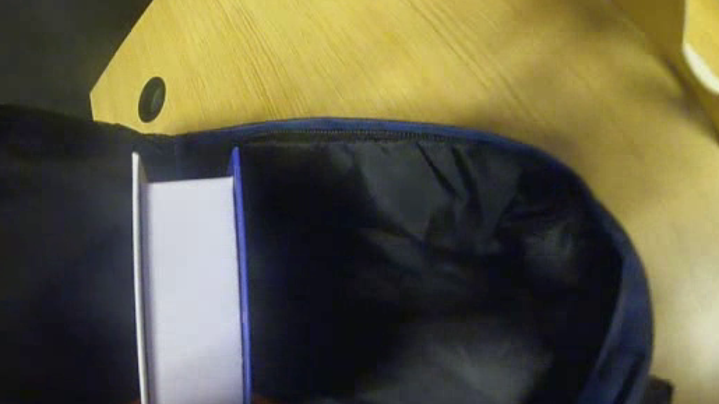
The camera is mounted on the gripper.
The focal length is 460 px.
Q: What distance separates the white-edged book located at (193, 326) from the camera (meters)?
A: 0.128 m.
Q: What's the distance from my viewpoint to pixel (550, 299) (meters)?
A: 0.198 m.
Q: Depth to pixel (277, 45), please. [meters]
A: 0.337 m.
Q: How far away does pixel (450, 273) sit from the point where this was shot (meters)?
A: 0.217 m.
